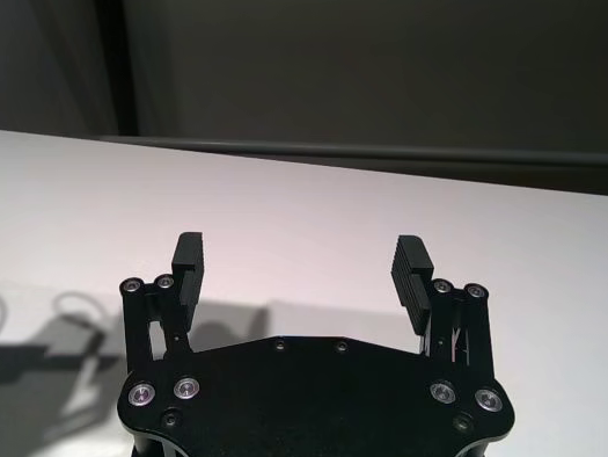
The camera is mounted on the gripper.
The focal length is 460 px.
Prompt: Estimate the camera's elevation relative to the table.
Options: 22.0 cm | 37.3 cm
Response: 22.0 cm

